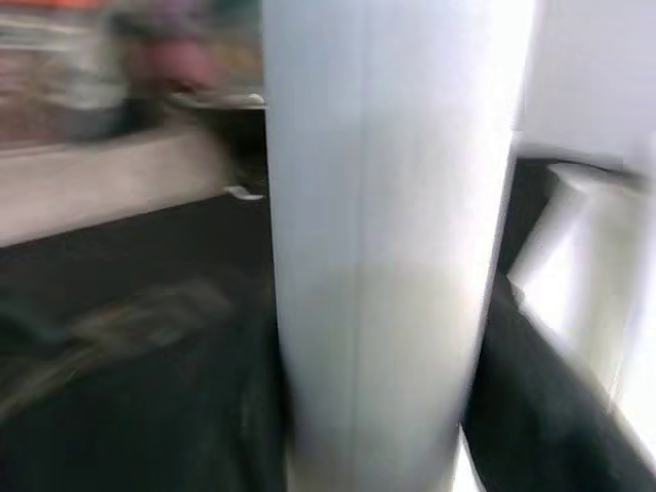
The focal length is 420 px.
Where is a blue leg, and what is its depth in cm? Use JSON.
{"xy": [395, 247], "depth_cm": 5.7}
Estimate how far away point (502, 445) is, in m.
0.067
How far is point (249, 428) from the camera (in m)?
0.065
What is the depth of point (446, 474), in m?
0.078
